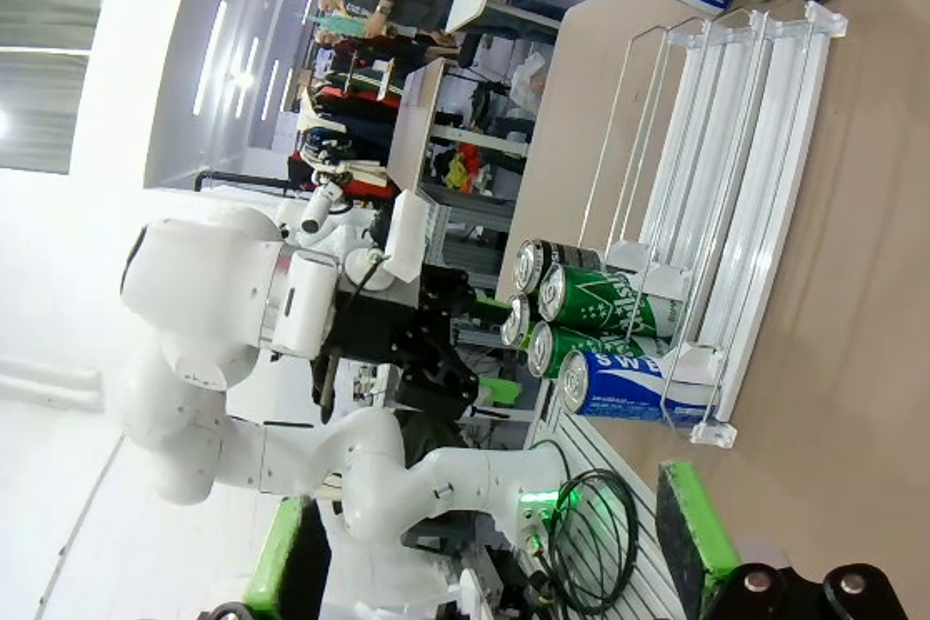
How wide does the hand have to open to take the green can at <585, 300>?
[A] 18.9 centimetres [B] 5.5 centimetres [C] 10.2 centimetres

[B] 5.5 centimetres

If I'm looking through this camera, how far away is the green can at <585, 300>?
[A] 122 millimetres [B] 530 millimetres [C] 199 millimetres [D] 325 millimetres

[B] 530 millimetres

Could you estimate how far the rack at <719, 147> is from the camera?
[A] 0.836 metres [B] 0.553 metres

[B] 0.553 metres

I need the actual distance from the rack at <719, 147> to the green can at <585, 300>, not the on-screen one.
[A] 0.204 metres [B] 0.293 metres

[A] 0.204 metres

